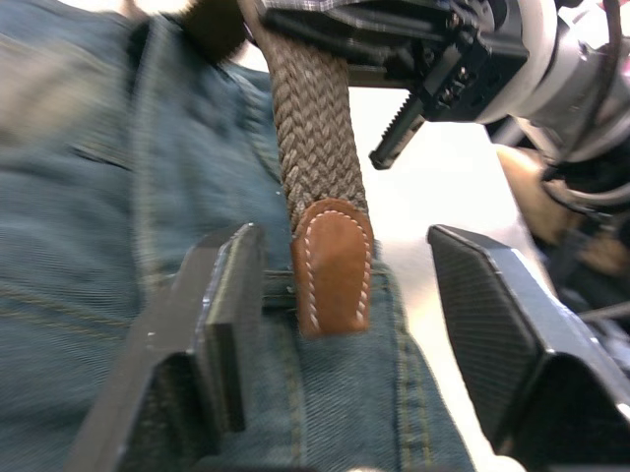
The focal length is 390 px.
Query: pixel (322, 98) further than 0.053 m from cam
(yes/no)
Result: Yes.
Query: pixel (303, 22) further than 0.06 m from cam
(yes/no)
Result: Yes.
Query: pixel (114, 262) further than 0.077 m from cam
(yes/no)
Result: Yes.
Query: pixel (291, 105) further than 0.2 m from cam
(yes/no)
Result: No.
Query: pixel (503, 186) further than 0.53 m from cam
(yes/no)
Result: No.
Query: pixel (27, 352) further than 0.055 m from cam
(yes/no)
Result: Yes.
